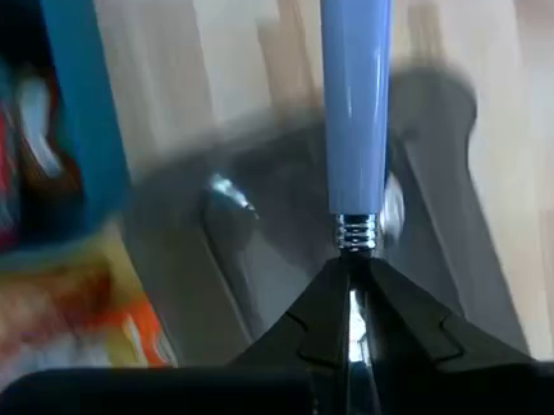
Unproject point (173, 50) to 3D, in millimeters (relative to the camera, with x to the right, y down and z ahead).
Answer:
(-55, -85, 234)

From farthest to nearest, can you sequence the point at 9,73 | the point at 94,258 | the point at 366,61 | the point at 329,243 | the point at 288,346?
the point at 329,243 > the point at 94,258 > the point at 9,73 > the point at 366,61 > the point at 288,346

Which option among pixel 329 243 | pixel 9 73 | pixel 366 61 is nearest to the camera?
pixel 366 61

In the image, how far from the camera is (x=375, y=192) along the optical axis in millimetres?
98

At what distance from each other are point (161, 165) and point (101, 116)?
0.04 meters

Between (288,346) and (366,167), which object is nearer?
(288,346)

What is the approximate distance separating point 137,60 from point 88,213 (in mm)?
95

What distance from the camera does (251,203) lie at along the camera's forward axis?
0.783ft

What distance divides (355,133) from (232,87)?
0.506ft

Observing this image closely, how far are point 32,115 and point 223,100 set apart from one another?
8.9 cm

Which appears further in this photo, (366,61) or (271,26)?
(271,26)

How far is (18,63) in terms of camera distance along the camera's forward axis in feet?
0.65

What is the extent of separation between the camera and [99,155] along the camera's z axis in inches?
7.95

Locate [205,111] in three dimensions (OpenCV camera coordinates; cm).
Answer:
(-3.9, -5.3, 23.6)

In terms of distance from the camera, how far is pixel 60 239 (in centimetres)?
19.0

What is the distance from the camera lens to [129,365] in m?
0.20

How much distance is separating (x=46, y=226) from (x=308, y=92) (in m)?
0.15

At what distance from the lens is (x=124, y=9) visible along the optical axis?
0.23m

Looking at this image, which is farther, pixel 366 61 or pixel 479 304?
pixel 479 304

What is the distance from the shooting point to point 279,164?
0.777 feet

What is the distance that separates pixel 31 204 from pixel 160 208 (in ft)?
0.20

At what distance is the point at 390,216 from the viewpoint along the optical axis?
238mm

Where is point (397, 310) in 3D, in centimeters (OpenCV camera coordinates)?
(2.2, 1.9, 7.3)
